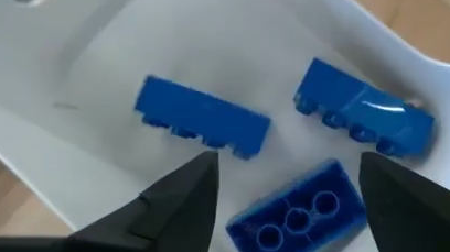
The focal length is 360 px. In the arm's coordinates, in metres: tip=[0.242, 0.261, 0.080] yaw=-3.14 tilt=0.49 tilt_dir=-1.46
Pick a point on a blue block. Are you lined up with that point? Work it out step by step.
Blue block: pixel (312, 210)
Spot straight below the gripper: (291, 164)
Gap right in the image ≈ 0.010 m
Gap up in the image ≈ -0.021 m
Image right, in the arm's axes = (cos(yaw), sin(yaw)) = (cos(-3.14), sin(-3.14)) = (-1.000, -0.002)
Image up, in the arm's axes = (-sin(yaw), cos(yaw)) = (0.002, -1.000)
Move = gap right * image right + gap up * image up = 0.010 * (-1.000, -0.002) + (-0.021) * (0.002, -1.000) = (-0.010, 0.021) m
Goal = tip + move = (0.242, 0.261) + (-0.010, 0.021) = (0.232, 0.282) m
Distance to move = sqrt((-0.010)^2 + 0.021^2) = 0.023 m
Lined up (within 0.02 m)? 0.023 >= 0.02, so no
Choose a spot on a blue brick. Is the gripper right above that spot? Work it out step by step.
Blue brick: pixel (386, 122)
Spot straight below the gripper: (291, 164)
Gap right in the image ≈ 0.044 m
Gap up in the image ≈ 0.020 m
Image right, in the arm's axes = (cos(yaw), sin(yaw)) = (cos(-3.14), sin(-3.14)) = (-1.000, -0.002)
Image up, in the arm's axes = (-sin(yaw), cos(yaw)) = (0.002, -1.000)
Move = gap right * image right + gap up * image up = 0.044 * (-1.000, -0.002) + 0.020 * (0.002, -1.000) = (-0.044, -0.020) m
Goal = tip + move = (0.242, 0.261) + (-0.044, -0.020) = (0.198, 0.241) m
Distance to move = sqrt((-0.044)^2 + (-0.020)^2) = 0.048 m
Lined up (within 0.02 m)? 0.048 >= 0.02, so no
